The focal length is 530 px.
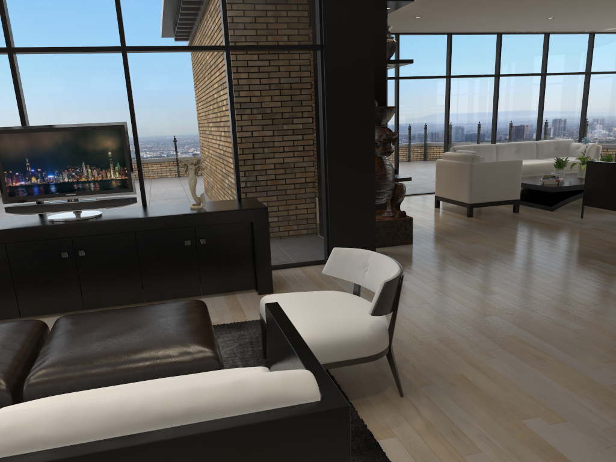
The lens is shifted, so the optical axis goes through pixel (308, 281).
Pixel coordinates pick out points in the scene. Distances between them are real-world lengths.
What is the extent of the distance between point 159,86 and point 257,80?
2.84ft

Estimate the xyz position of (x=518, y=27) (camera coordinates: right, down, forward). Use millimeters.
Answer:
(3515, -4255, 8877)

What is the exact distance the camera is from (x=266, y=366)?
124 inches

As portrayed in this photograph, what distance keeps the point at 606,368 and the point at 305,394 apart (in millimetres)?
2384

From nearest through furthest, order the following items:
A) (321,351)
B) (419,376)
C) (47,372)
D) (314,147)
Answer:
(47,372) < (321,351) < (419,376) < (314,147)

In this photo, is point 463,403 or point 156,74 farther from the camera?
point 156,74

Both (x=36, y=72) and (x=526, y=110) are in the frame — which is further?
(x=526, y=110)

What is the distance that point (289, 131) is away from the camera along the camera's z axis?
497 cm

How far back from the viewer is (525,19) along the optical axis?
815cm

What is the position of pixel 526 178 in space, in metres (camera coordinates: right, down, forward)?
(3.50, -1.65, 8.51)

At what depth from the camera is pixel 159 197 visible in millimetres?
4823

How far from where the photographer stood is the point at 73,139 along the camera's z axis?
407cm

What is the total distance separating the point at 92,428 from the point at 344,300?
189 cm

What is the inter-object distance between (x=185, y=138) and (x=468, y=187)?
4214 millimetres

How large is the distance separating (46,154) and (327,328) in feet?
9.33

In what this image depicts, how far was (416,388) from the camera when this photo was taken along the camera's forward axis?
2838 mm

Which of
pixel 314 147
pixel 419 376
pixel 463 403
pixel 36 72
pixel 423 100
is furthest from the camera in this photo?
pixel 423 100

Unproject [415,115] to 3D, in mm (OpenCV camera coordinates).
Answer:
(1905, -2957, 9420)

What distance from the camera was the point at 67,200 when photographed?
4211mm

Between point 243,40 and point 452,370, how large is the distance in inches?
133

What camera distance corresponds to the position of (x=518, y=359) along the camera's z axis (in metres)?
3.12

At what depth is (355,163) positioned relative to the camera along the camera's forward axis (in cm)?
513

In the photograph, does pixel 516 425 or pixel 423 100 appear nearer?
pixel 516 425
